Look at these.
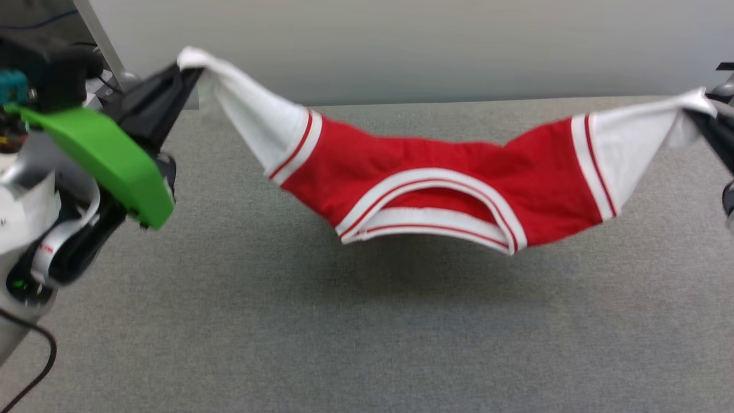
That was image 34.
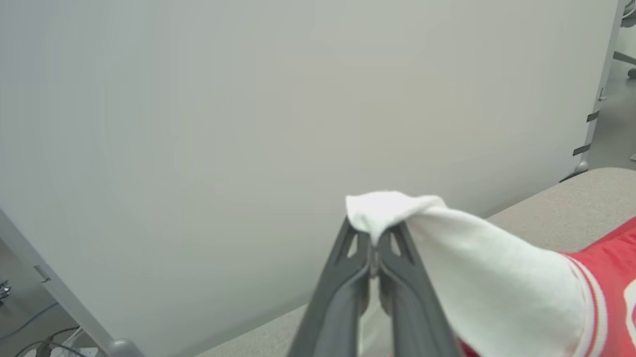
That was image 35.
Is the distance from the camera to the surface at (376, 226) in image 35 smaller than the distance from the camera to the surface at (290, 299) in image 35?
Yep.
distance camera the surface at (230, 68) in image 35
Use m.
~0.528 meters.
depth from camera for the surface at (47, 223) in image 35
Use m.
~0.556 meters.
